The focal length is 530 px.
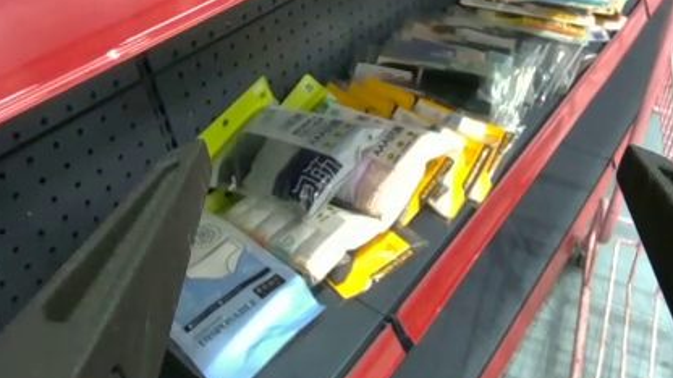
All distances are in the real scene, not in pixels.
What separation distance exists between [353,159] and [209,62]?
20.2cm

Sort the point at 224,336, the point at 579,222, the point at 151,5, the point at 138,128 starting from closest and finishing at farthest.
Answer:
the point at 151,5
the point at 224,336
the point at 138,128
the point at 579,222

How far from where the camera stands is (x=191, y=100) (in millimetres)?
615

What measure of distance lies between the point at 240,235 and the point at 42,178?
0.184 m

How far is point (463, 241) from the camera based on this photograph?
58.3 centimetres

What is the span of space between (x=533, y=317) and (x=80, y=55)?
0.954 metres

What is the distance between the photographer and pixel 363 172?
0.577m

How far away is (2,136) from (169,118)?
0.164 metres

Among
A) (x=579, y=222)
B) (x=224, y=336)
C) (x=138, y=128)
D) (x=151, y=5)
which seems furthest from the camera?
(x=579, y=222)

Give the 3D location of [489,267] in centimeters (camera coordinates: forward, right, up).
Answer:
(97.6, 28.3, -14.4)

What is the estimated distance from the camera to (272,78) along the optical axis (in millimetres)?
702

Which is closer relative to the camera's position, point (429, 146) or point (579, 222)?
point (429, 146)

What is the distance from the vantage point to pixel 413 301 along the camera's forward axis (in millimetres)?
524

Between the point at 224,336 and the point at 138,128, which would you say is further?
the point at 138,128

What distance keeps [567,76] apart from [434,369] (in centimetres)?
49.4

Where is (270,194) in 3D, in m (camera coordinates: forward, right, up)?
(0.567, -0.065, -0.006)

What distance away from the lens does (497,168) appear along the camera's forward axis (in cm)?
62.6

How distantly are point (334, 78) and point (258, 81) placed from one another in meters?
0.112

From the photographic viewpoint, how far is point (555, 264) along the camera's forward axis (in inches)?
39.68

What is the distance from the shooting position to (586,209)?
108.8 centimetres

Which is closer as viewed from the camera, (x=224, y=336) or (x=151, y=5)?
(x=151, y=5)

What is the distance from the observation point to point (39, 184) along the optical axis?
51.8cm

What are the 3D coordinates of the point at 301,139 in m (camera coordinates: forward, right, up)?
(0.582, -0.034, 0.052)
